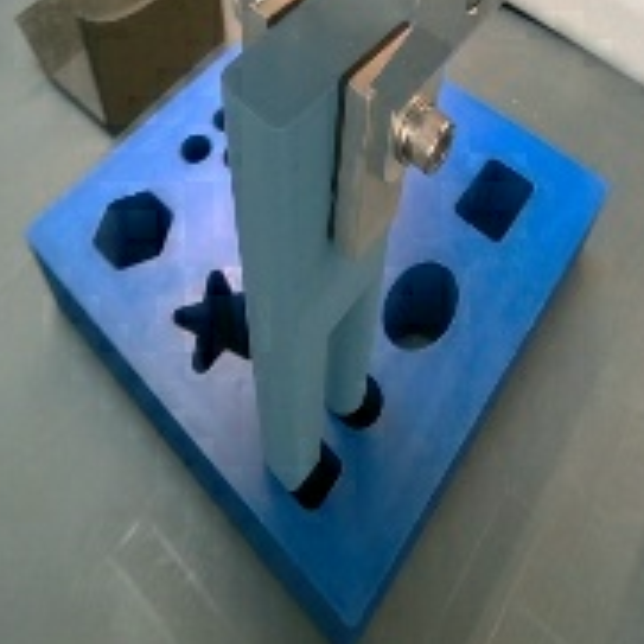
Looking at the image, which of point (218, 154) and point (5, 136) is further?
point (5, 136)

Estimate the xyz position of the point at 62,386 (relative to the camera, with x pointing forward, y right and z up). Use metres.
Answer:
(0.310, -0.148, -0.027)

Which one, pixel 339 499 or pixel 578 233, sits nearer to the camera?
pixel 339 499

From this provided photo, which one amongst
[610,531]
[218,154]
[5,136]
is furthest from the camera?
[5,136]

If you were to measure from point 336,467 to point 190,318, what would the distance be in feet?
0.305

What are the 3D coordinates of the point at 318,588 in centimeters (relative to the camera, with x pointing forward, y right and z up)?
(22.1, -0.2, -7.8)

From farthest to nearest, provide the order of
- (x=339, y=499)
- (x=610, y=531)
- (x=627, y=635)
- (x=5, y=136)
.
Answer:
(x=5, y=136) > (x=610, y=531) > (x=627, y=635) > (x=339, y=499)

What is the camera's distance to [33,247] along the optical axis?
0.290 m

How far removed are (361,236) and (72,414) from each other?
229 millimetres

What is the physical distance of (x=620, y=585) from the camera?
0.887 ft

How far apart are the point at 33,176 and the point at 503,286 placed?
0.317m

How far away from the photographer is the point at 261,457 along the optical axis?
0.791 ft

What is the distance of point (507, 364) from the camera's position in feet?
0.865

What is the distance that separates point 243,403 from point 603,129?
312 mm

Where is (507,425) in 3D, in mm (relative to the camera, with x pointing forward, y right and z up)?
(305, 98, -41)

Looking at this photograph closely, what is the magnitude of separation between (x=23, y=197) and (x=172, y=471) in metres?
0.197

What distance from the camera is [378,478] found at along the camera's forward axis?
0.782 ft

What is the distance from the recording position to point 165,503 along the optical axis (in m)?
0.282

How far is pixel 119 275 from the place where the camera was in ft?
0.924

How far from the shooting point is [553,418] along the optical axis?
0.307 metres

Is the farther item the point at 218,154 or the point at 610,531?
the point at 218,154

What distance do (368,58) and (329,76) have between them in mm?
10

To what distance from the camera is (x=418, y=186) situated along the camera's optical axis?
1.022ft
